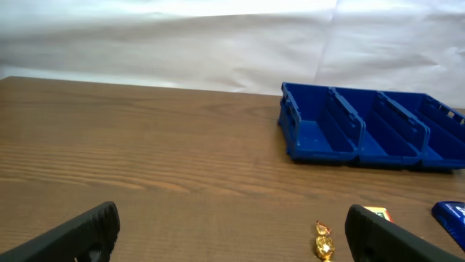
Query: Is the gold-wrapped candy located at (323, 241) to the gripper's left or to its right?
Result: right
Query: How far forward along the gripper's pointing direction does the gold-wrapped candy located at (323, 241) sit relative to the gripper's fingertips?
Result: 0.114 meters
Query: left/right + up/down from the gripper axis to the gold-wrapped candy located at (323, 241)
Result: right by 0.099 meters / down by 0.150 meters
